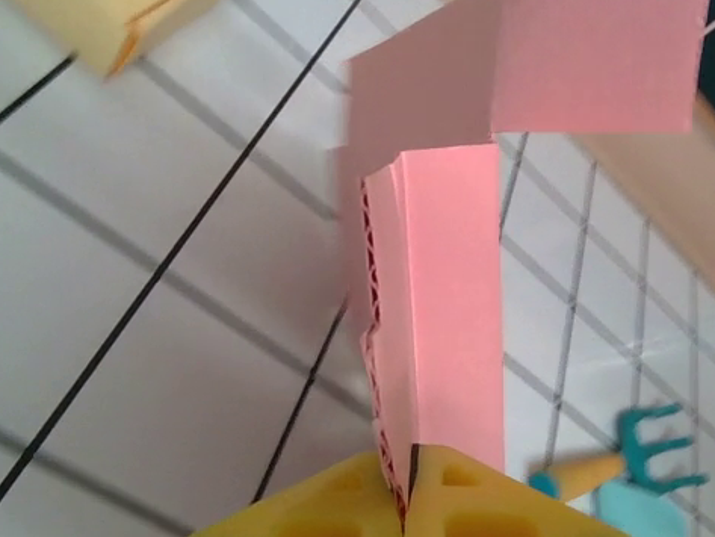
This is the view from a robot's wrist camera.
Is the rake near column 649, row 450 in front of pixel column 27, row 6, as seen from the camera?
No

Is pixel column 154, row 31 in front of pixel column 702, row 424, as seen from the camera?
Yes

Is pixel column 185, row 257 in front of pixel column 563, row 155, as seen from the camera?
Yes

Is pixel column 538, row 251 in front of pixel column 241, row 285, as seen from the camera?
No

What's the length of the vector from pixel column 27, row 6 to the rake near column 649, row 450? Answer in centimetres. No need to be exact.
54 centimeters

